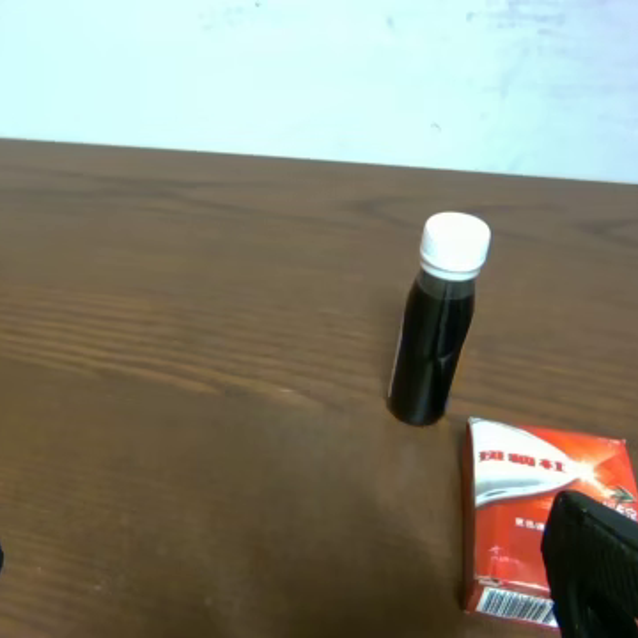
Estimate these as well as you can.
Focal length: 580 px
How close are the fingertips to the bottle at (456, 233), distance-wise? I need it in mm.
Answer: Estimated at 194 millimetres.
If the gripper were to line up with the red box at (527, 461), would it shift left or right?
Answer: Pretty sure it's right.
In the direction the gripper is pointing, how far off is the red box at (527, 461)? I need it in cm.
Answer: 13.3 centimetres from the fingertips.
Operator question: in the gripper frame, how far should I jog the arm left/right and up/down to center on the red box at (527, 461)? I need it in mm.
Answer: You'd move 122 millimetres right and 98 millimetres down.
